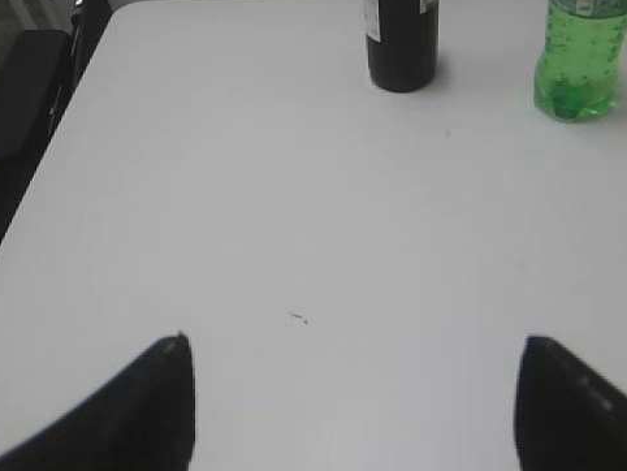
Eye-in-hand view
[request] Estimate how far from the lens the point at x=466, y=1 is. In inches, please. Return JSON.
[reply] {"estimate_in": 24.5}
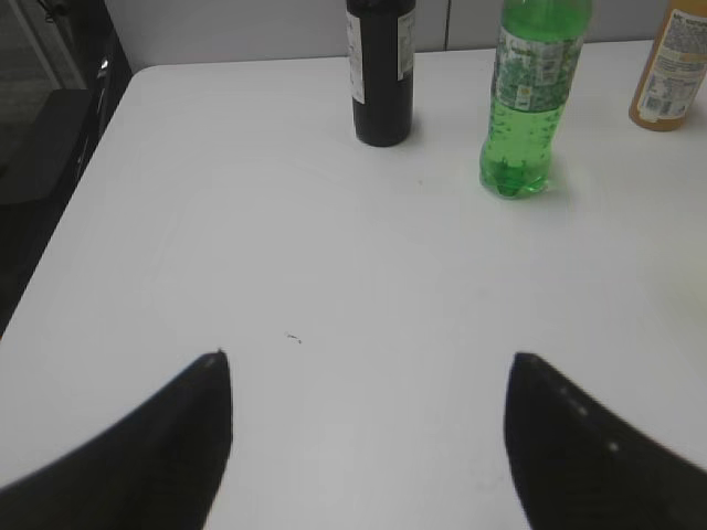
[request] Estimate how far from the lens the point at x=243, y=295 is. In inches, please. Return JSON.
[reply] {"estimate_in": 16.9}
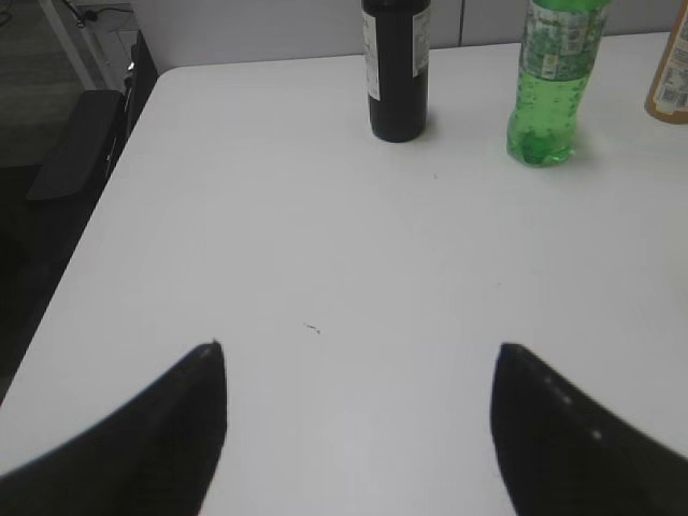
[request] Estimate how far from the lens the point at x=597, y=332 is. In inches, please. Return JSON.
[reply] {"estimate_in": 14.9}
